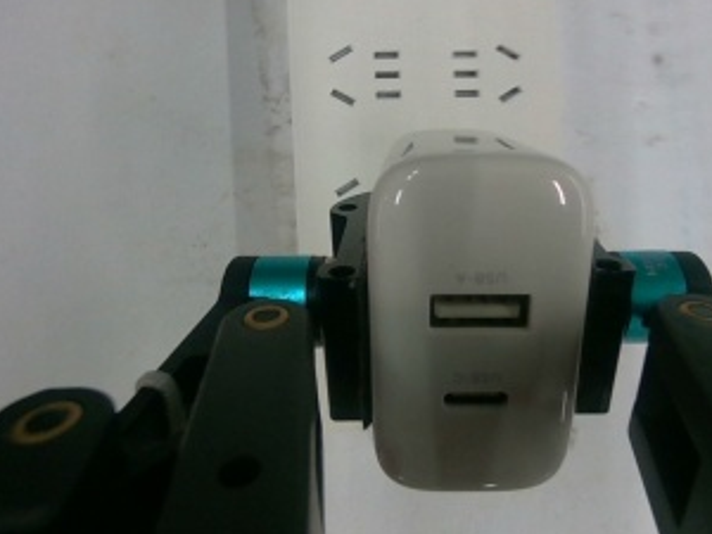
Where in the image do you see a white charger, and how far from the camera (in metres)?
[480,323], 0.082 metres

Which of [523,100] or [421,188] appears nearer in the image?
[421,188]

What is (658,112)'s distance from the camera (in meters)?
0.189

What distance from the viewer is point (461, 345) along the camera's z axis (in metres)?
0.083

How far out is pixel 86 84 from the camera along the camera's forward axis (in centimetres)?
19.1

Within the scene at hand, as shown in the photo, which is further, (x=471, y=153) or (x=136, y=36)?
(x=136, y=36)

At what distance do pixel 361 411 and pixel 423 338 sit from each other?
21 millimetres

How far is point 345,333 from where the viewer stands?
0.089 meters

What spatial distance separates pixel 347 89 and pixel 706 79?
0.145 metres

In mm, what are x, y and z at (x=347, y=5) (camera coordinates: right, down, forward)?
(-2, -82, 162)

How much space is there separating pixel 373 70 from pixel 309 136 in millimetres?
29

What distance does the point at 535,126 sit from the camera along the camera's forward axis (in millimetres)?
160

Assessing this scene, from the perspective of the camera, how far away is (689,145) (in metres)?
0.189

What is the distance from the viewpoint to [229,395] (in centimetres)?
6.4

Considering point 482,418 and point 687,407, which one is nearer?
point 687,407

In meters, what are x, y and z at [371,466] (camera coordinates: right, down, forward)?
(0.006, 0.073, 0.190)

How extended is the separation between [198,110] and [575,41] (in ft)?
0.473

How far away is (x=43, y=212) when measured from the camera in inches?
7.51
